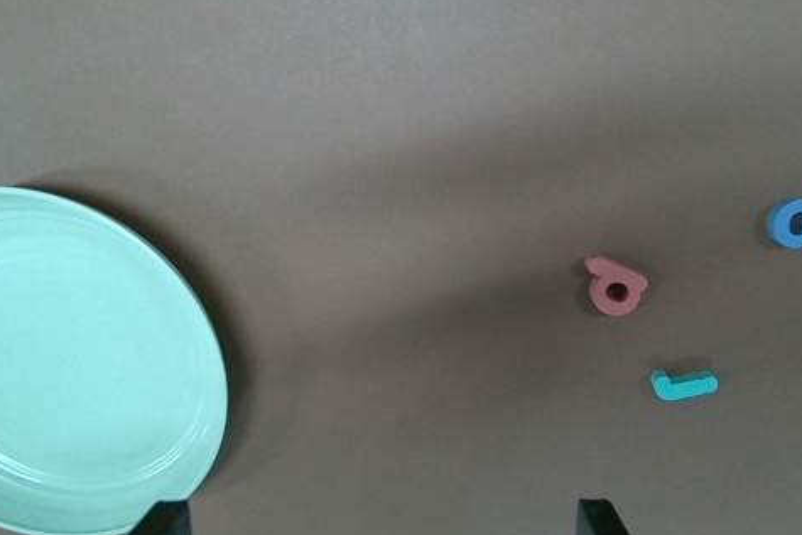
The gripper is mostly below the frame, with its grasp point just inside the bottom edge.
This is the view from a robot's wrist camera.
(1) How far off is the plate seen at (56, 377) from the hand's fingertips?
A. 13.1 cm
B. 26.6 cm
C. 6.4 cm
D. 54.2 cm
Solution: B.
